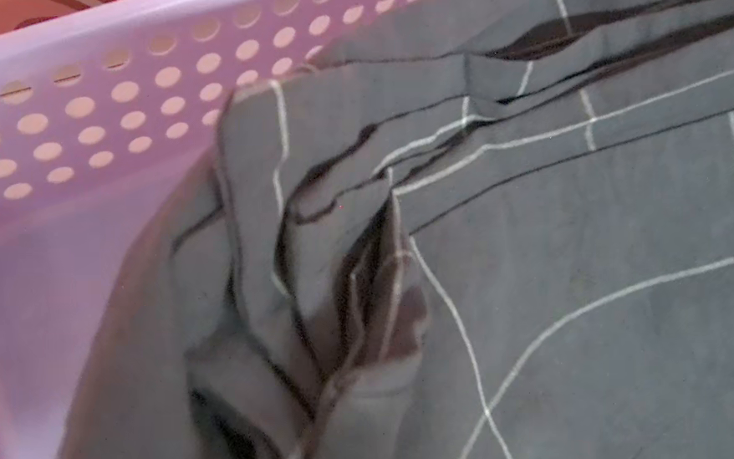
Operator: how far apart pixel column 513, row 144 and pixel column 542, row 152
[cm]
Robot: Going straight from pixel column 513, row 144 to pixel column 542, row 152 covers 0.9 cm.
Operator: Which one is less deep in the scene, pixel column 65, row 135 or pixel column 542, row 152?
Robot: Pixel column 65, row 135 and pixel column 542, row 152 differ in depth, and the closer of them is pixel column 542, row 152.
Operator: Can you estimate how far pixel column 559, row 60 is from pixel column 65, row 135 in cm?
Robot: distance from pixel column 65, row 135 to pixel column 559, row 60 is roughly 15.3 cm
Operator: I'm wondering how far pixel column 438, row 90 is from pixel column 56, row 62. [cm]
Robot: Going straight from pixel column 56, row 62 to pixel column 438, row 90 covers 11.0 cm.
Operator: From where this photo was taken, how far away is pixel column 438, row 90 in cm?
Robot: The z-distance from the camera to pixel column 438, row 90 is 12.8 cm.
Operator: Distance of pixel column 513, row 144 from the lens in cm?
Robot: Relative to the camera, pixel column 513, row 144 sits at a depth of 13.6 cm.
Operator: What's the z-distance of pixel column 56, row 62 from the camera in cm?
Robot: The distance between the lens and pixel column 56, row 62 is 15.3 cm.
